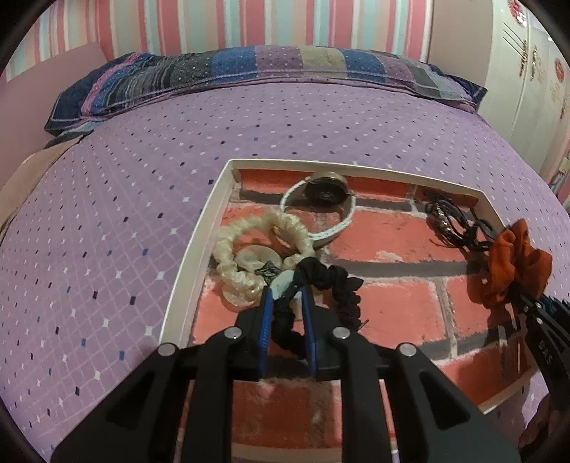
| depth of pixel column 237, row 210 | 211 millimeters |
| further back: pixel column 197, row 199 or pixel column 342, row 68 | pixel column 342, row 68 |
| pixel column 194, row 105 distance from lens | 495 millimeters |
